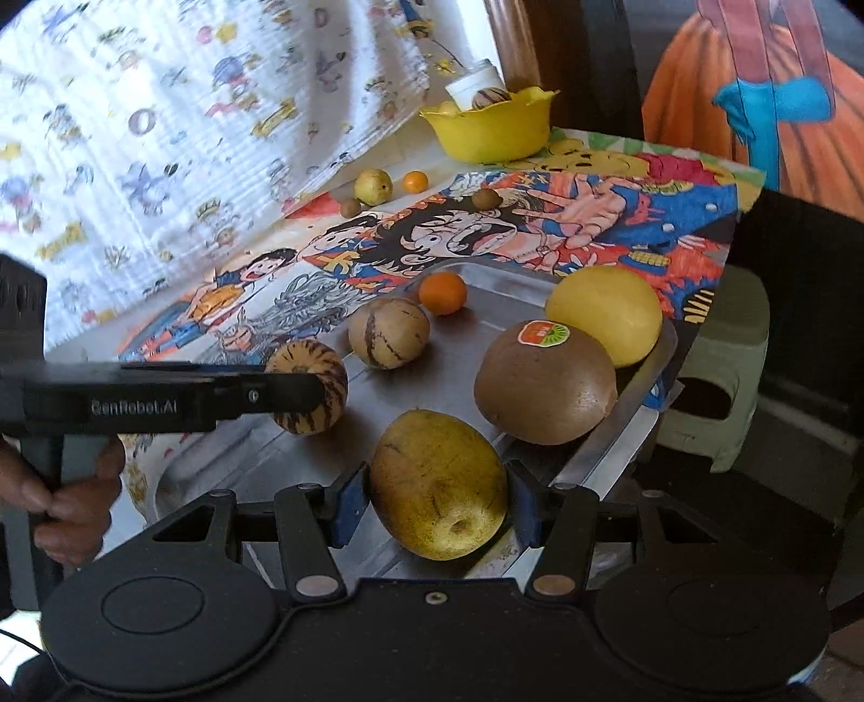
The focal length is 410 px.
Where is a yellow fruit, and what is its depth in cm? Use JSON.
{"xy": [610, 303], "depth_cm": 17.7}
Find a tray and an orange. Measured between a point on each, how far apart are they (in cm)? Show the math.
Tray: pixel (505, 296), depth ≈ 28.1 cm
Orange: pixel (442, 291), depth ≈ 27.2 cm
Difference in the image plane ≈ 4.5 cm
Depth difference = 28.1 - 27.2 = 0.9 cm
Straight-line distance = √(difference in the image plane² + depth difference²) = √(4.5² + 0.9²) = 4.6 cm
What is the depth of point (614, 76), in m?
0.61
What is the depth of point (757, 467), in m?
0.69
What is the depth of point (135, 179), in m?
0.33
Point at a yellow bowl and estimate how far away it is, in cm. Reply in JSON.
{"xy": [511, 130], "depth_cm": 47.6}
